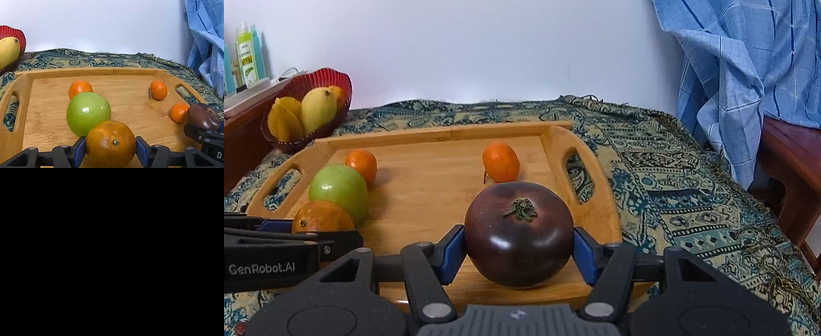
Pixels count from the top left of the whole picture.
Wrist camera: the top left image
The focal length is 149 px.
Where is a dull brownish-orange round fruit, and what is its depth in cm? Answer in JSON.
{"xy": [111, 145], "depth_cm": 12.9}
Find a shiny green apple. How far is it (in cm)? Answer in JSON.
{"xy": [89, 114], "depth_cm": 17.2}
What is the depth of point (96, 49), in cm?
61.5
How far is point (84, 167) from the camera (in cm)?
16.4
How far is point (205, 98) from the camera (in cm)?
37.7
